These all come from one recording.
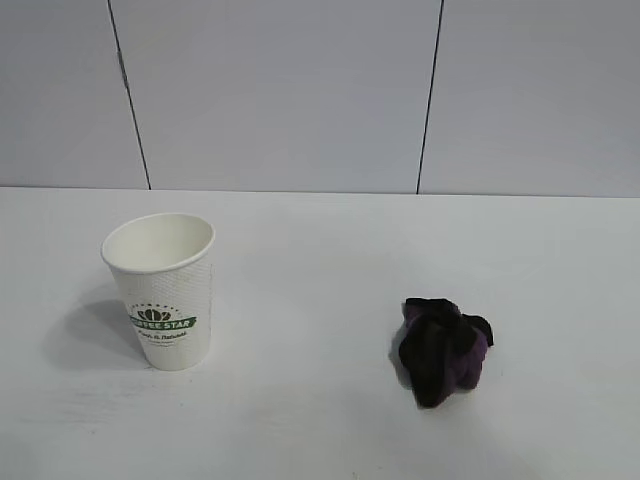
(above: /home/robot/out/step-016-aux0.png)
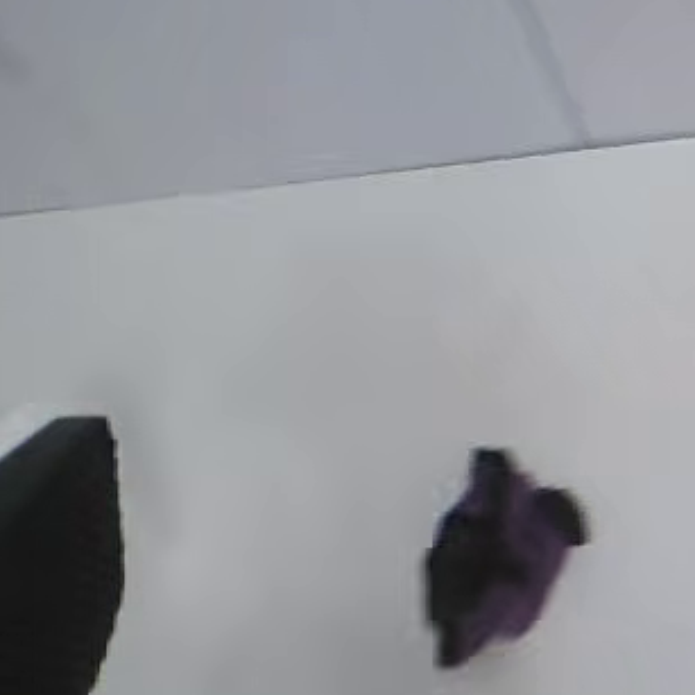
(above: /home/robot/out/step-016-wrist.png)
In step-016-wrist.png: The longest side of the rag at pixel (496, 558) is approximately 10.6 centimetres.
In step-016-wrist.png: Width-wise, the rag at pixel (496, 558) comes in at 7.0 centimetres.
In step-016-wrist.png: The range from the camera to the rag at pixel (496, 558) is 60.3 centimetres.
